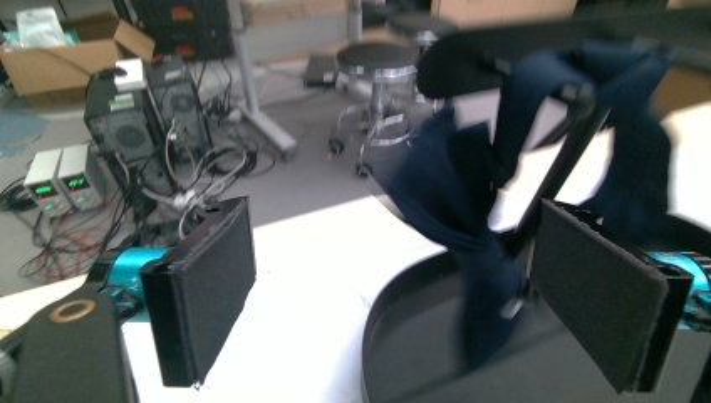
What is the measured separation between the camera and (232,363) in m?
0.23

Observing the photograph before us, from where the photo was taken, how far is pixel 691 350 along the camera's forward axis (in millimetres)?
238

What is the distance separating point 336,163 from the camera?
1.52 metres

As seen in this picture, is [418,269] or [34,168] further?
[34,168]

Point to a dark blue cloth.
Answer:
(468,209)

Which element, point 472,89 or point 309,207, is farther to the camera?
point 309,207

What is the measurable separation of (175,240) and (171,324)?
122.4 centimetres

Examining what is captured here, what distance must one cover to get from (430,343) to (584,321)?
6.97 inches

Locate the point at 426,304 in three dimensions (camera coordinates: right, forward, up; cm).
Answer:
(5.2, 26.5, -7.5)

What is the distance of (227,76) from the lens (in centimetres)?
223.3

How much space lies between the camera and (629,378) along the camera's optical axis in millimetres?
66

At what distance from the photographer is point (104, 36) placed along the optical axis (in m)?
1.98

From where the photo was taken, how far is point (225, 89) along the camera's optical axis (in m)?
2.02

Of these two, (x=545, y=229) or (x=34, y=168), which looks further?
(x=34, y=168)

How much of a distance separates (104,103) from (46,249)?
0.51 m

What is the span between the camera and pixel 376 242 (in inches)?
12.24

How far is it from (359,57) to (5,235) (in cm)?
133.5

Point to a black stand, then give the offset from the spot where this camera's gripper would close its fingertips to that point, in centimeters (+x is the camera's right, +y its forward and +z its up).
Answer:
[554, 183], offset (11.3, 11.1, 1.8)

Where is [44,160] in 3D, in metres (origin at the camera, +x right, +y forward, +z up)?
(-1.091, 1.265, 0.144)
